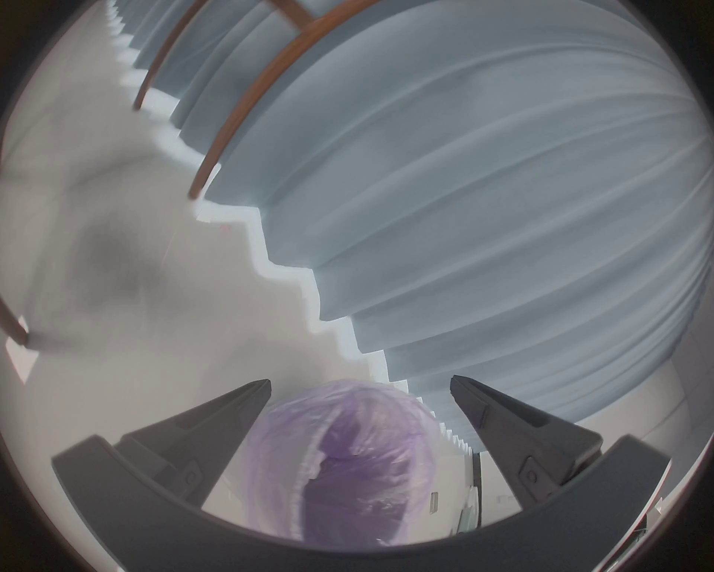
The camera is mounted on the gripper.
Out of the point at (494, 139) and the point at (277, 338), which one is the farther away?
Answer:
Looks like the point at (277, 338).
Does the point at (292, 388) or the point at (431, 132) sit farther from the camera?
Answer:
Looks like the point at (292, 388).
How much farther from the camera is the point at (242, 314) than the point at (420, 162)? Use meters. No need to be exact.
Answer:
About 0.09 meters.
Now find how far the point at (431, 132) is from the point at (420, 162). Use meters. No need to be exact.
Answer:
Somewhere around 0.06 meters.
I'm wondering how far the point at (277, 338) is from the point at (242, 314). Use meters. No need to be exact.
Answer:
That's roughly 0.09 meters.
What is the direct line distance between the point at (516, 376) and the point at (494, 139)? Use meters. No need to be exact.
Answer:
0.80 meters or so.
